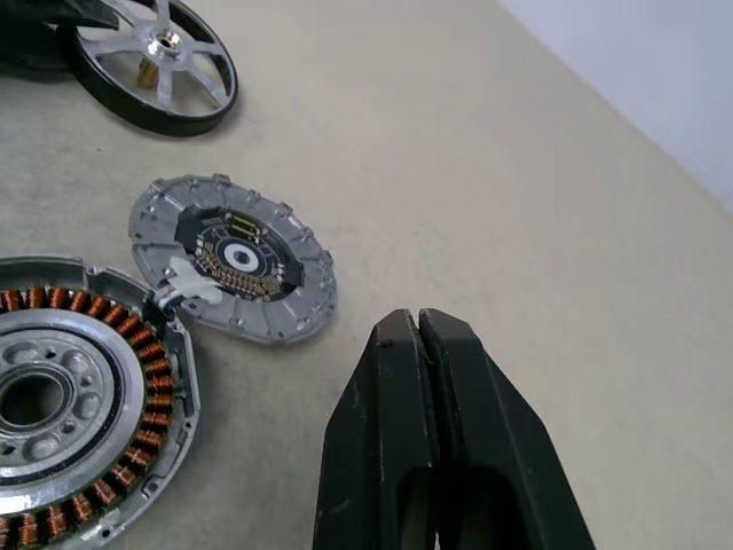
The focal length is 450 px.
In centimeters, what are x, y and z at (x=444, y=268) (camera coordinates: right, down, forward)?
(5.1, -0.4, 27.3)

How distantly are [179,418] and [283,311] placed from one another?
58 millimetres

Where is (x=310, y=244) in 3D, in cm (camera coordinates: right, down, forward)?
(-2.4, -1.5, 21.8)

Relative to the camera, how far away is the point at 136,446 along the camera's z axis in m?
0.136

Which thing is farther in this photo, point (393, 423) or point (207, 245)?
point (207, 245)

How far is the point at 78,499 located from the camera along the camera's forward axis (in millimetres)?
121

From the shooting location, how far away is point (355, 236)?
0.831 ft

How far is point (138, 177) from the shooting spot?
21.4cm

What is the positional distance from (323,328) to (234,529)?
0.298ft

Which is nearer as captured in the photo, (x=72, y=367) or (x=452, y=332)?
(x=452, y=332)

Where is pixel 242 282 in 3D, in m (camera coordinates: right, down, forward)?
(-0.048, 0.003, 0.185)

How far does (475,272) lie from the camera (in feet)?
0.934

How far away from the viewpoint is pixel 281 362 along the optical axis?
0.627 feet

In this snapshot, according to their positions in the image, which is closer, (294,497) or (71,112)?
(294,497)

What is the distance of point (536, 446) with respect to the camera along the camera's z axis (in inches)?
2.43

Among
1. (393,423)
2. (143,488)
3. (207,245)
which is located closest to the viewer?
(393,423)

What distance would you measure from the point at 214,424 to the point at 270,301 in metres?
0.051

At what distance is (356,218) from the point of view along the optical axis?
0.262 meters

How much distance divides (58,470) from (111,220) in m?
0.111

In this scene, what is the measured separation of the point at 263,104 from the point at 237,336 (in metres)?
0.161

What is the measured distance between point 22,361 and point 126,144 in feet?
0.417

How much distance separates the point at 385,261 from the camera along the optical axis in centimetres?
25.3

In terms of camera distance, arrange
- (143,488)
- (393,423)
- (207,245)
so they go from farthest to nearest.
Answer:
(207,245), (143,488), (393,423)
